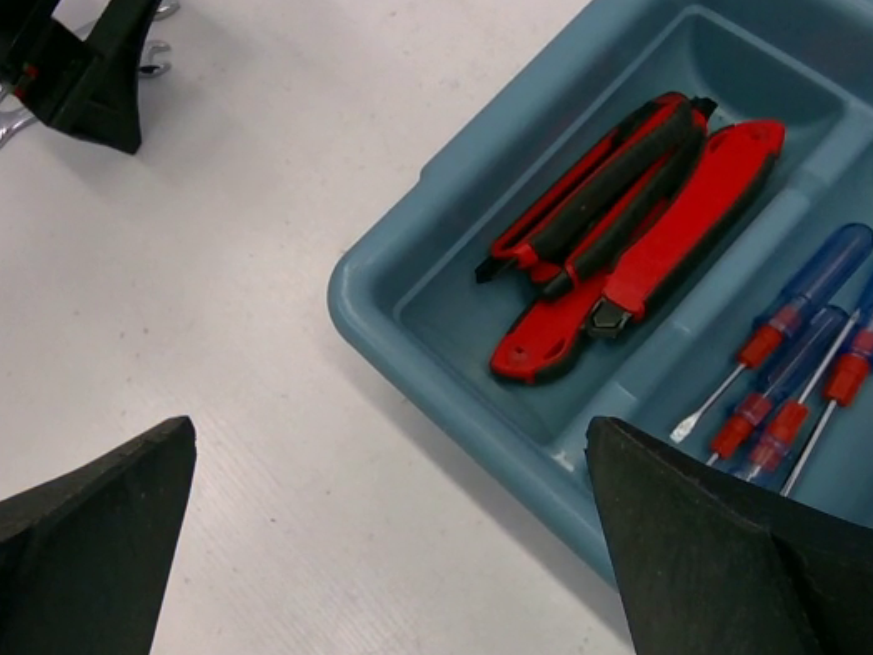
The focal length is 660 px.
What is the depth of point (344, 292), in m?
0.301
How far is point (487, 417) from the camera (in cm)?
28.0
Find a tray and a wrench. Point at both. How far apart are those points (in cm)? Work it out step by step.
Tray: at (730, 17), depth: about 35.8 cm
Wrench: at (0, 125), depth: about 46.9 cm
Offset across the image: about 47.2 cm
Depth offset = 46.9 - 35.8 = 11.1 cm
Distance = sqrt(offset across the image^2 + depth offset^2) = sqrt(47.2^2 + 11.1^2) = 48.5 cm
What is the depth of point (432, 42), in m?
0.445
